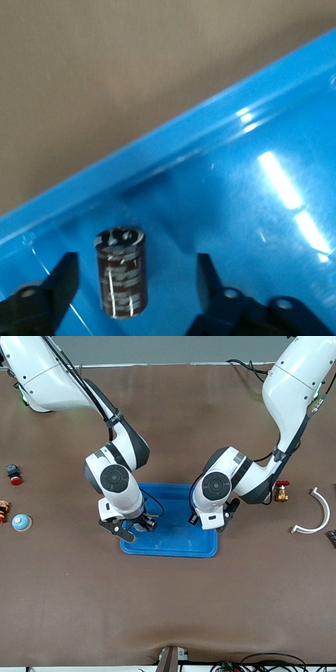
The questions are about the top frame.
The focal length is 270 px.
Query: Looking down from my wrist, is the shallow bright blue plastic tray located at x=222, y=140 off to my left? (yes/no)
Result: No
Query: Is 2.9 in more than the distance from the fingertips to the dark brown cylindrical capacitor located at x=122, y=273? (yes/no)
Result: Yes
